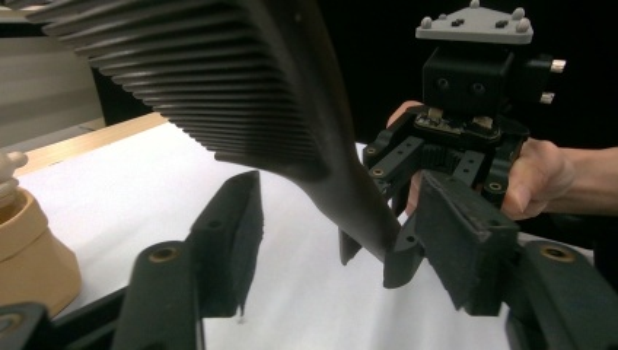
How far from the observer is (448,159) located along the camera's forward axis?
185 mm

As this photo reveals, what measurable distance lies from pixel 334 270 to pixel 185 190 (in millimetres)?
189

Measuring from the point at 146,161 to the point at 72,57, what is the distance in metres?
1.340

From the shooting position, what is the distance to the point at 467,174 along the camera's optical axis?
158mm

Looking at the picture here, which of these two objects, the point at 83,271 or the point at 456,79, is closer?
the point at 456,79

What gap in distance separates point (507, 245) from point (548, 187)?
0.177m

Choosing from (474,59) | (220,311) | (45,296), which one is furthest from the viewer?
(45,296)

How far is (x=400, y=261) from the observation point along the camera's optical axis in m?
0.122

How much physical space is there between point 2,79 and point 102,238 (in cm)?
135.7

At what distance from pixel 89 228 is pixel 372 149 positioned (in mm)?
260

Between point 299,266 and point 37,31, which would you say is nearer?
point 299,266

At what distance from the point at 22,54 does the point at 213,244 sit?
160.9 centimetres

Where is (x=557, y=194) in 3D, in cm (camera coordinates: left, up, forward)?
(-17.8, -1.4, 22.5)

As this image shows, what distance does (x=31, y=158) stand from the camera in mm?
419

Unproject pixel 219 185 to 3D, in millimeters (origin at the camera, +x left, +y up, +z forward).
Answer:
(103, -12, 363)

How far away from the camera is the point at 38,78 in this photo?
125.1 centimetres

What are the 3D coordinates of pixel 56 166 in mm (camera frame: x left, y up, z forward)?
(294, 10, 364)

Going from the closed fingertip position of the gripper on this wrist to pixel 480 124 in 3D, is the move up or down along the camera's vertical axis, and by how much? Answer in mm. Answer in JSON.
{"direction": "up", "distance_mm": 37}

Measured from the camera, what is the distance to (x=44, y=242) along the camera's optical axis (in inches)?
7.44

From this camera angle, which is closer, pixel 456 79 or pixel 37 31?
pixel 456 79

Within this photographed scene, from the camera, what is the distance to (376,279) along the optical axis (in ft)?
0.861

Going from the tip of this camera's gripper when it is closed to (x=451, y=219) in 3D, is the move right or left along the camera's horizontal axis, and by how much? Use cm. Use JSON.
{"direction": "right", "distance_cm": 2.5}

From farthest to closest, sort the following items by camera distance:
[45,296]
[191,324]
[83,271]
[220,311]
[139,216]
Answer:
[139,216]
[83,271]
[45,296]
[220,311]
[191,324]

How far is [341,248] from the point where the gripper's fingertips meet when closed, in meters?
0.038

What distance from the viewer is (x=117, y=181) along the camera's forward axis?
0.351m

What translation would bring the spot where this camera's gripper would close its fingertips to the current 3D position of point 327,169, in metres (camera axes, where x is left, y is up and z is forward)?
(0.005, 0.009, -0.033)

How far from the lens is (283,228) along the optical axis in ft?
1.012
